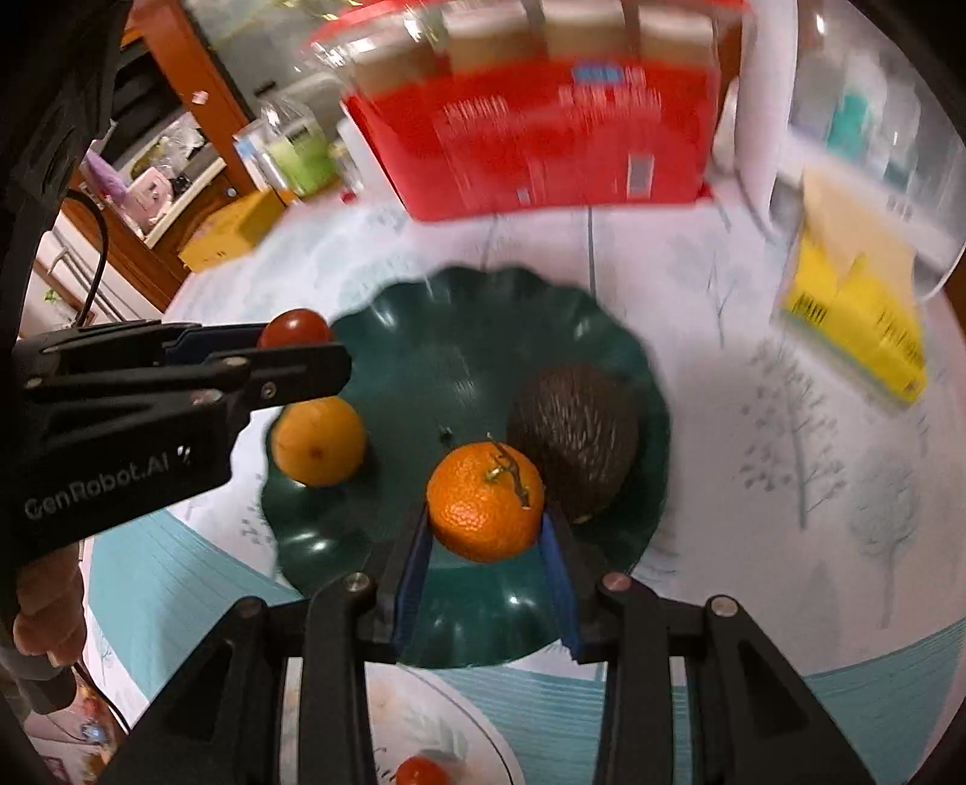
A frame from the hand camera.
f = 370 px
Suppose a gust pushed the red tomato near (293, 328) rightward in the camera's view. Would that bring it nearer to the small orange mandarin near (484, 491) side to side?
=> yes
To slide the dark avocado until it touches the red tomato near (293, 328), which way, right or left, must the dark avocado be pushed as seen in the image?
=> left
